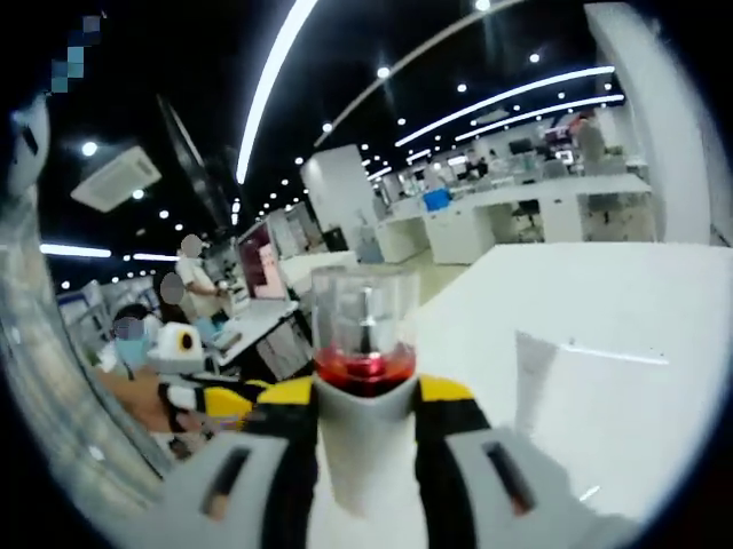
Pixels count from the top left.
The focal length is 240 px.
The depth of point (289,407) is 0.08 meters.
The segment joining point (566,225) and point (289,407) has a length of 2.32 meters.
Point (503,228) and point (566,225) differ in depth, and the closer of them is point (566,225).
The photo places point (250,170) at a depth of 4.05 meters.
